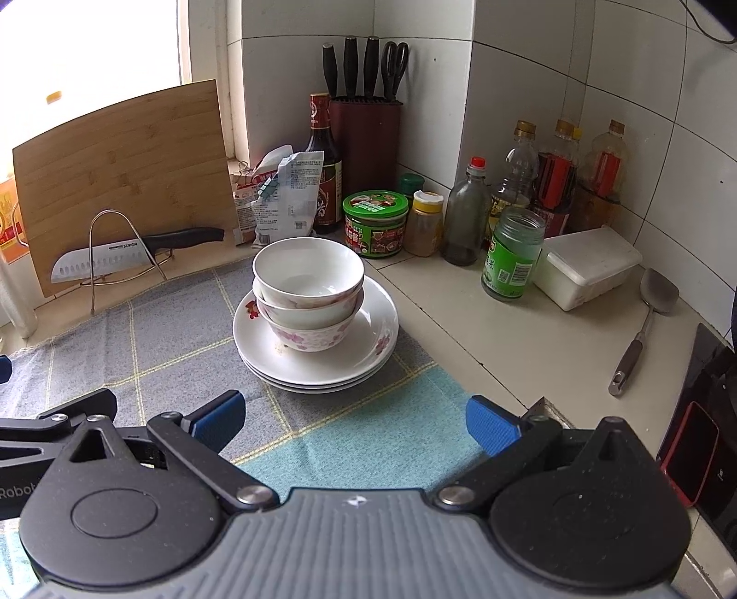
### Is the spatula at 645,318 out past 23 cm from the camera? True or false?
true

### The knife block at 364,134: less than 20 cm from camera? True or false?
false

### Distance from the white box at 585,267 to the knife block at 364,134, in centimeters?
40.9 cm

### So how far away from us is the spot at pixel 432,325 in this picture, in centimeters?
43.0 cm

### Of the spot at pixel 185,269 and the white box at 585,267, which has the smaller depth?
the white box at 585,267

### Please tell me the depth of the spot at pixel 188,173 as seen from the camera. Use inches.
17.4 in

